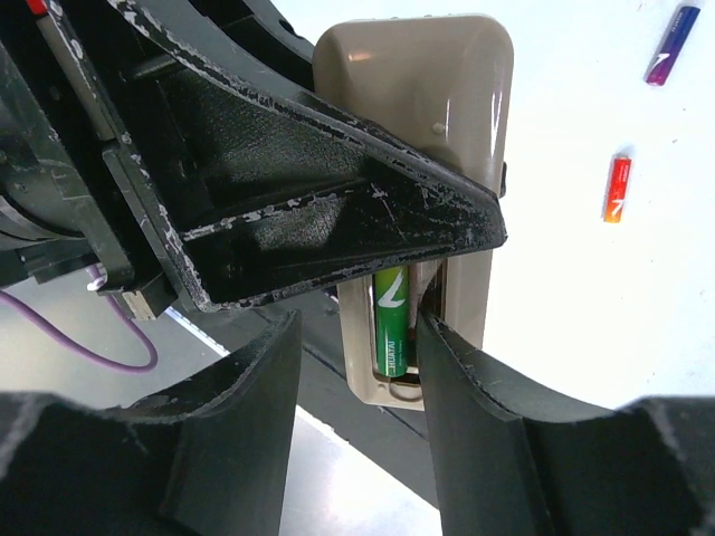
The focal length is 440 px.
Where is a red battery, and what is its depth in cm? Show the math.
Pixel: (621, 164)
Edges: (611, 223), (623, 158)
Apparent size = √((623 − 611)² + (223 − 158)²) = 66 px
True size ≈ 4.3 cm
Distance from the camera = focal length × true size ÷ apparent size = 440 × 4.3 ÷ 66 = 28.7 cm
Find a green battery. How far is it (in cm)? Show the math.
Pixel: (391, 281)
Edges: (375, 322), (408, 322)
Apparent size = 408 − 375 = 33 px
True size ≈ 1.1 cm
Distance from the camera = focal length × true size ÷ apparent size = 440 × 1.1 ÷ 33 = 14.7 cm
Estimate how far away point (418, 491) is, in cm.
41.9
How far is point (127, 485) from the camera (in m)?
0.047
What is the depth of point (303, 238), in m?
0.120
